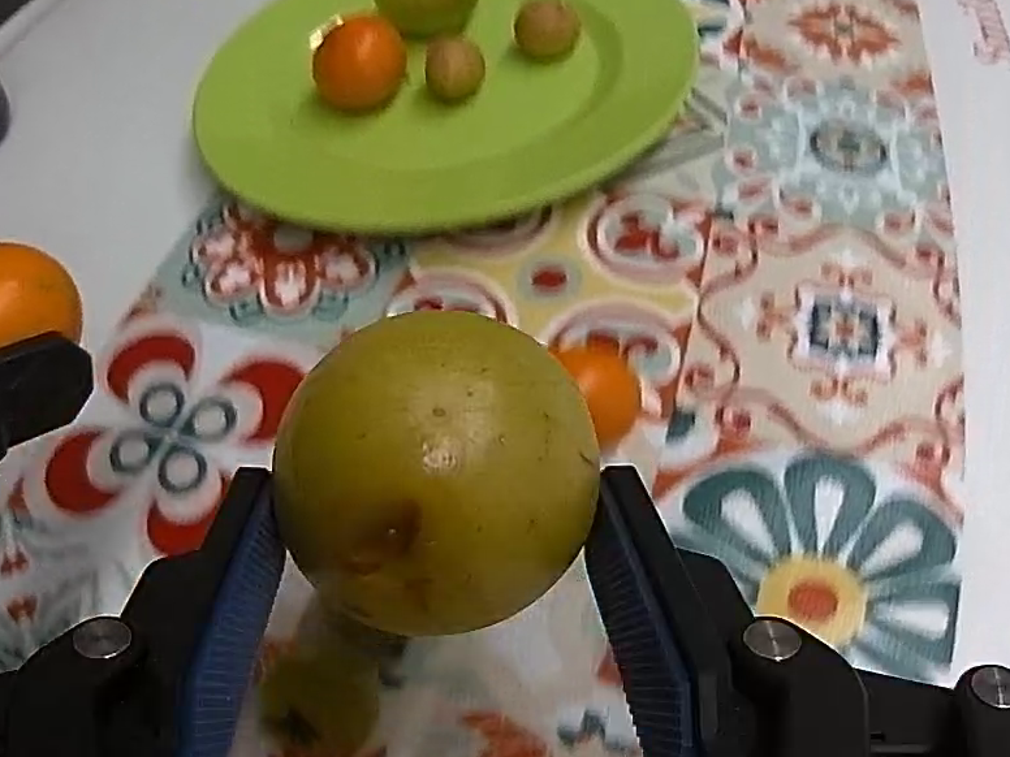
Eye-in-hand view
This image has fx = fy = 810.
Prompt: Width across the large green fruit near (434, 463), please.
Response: 0.045m

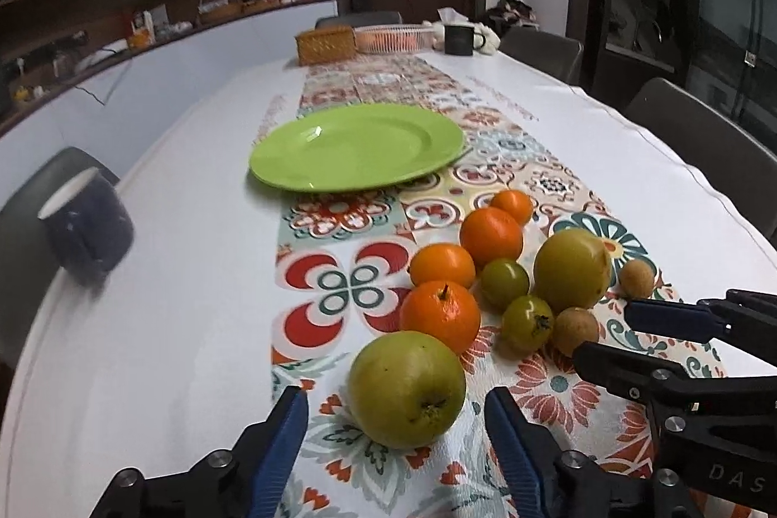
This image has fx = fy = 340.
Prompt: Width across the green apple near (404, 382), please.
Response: 0.046m

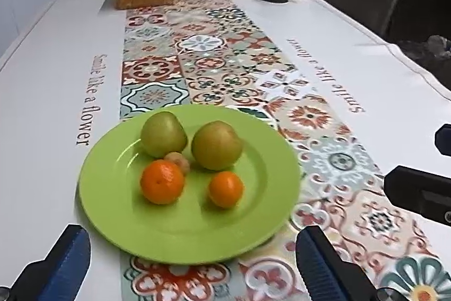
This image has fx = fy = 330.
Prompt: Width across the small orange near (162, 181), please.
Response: 0.039m

